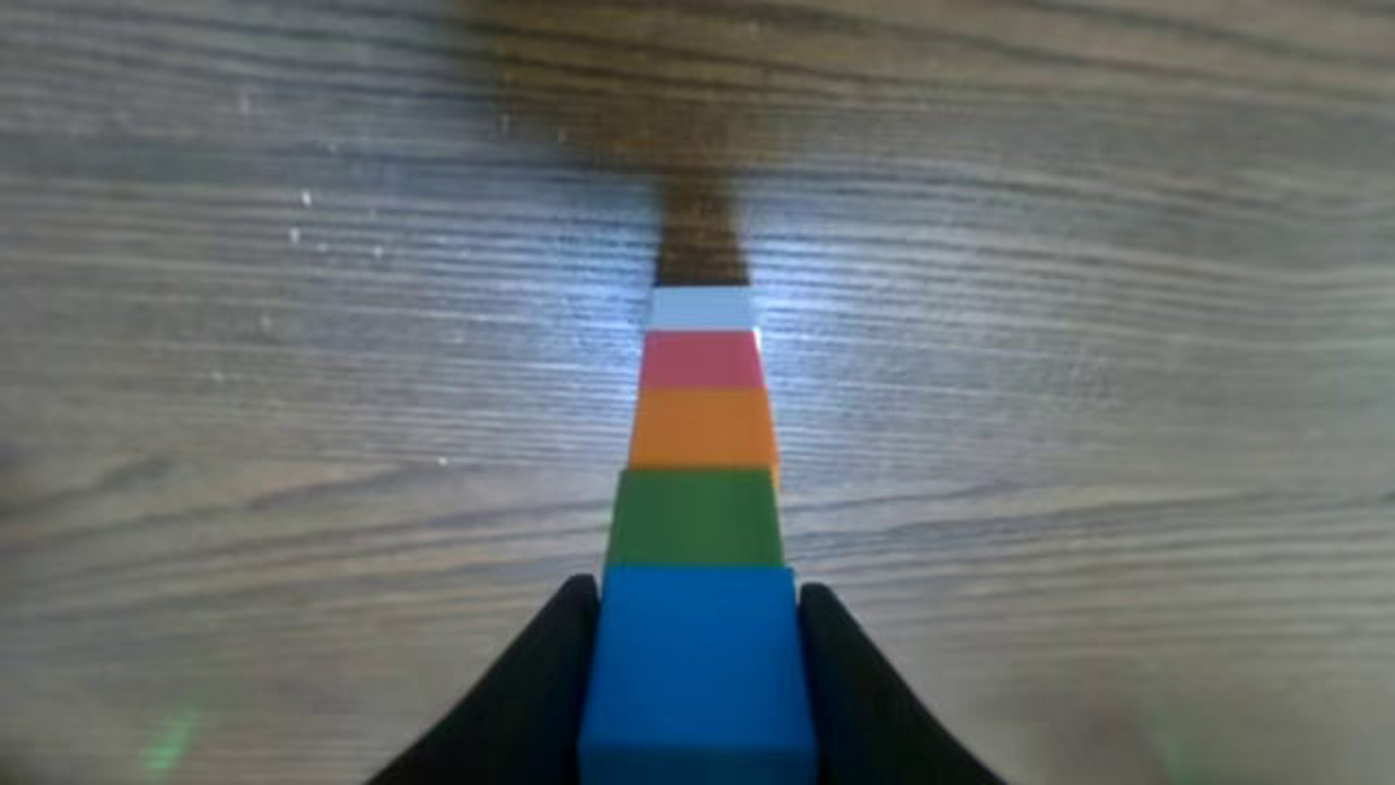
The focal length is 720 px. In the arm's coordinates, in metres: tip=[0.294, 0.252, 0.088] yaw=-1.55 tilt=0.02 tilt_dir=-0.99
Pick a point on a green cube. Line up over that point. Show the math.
Green cube: at (694, 513)
Where the gripper would land: (694, 331)
Error right in the image ≈ 0.000 m
Error up in the image ≈ 0.012 m (measured in the arm's xy plane; from this camera angle, the point appears below the landing spot)
Image right, in the arm's axes = (cos(yaw), sin(yaw)) = (cos(-1.55), sin(-1.55)) = (0.021, -1.000)
Image up, in the arm's axes = (-sin(yaw), cos(yaw)) = (1.000, 0.021)
Move = error right × image right + error up × image up = 0.000 × (0.021, -1.000) + 0.012 × (1.000, 0.021) = (0.012, 0.000) m
New position = tip + move = (0.294, 0.252) + (0.012, 0.000) = (0.306, 0.252) m
Distance to move = √(0.012² + 0.000²) = 0.012 m
Lined up before moving (within 0.02 m)? 0.012 < 0.02, so yes
